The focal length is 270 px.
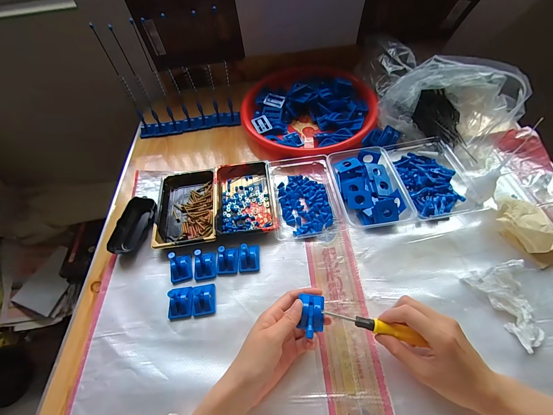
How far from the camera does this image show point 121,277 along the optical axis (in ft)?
1.434

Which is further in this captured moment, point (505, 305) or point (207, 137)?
point (207, 137)

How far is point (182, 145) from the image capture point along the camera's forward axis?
635mm

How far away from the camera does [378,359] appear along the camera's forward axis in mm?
346

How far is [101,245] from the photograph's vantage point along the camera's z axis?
0.475m

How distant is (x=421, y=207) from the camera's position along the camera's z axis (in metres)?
0.459

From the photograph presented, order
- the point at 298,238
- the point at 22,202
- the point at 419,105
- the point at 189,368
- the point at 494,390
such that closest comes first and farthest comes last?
the point at 494,390 → the point at 189,368 → the point at 298,238 → the point at 419,105 → the point at 22,202

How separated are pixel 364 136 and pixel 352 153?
2.08 inches

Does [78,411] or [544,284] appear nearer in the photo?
[78,411]

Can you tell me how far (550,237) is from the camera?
1.215 feet

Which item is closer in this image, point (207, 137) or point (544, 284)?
point (544, 284)

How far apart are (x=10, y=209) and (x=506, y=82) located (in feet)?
4.698

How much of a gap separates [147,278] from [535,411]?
1.675 feet

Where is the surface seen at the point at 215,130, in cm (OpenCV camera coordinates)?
(-14.5, -18.3, 63.7)

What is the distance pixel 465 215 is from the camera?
0.466 meters

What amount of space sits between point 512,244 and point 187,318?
1.663 feet

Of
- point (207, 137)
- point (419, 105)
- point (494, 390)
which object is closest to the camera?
point (494, 390)

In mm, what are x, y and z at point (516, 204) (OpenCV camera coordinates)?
(396, -4, 442)

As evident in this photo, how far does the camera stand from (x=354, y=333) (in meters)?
0.366

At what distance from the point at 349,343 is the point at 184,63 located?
737 mm

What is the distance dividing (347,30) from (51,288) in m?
1.220

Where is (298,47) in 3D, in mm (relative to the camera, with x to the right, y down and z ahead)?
(56, -420, 700)

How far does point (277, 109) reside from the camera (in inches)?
24.78
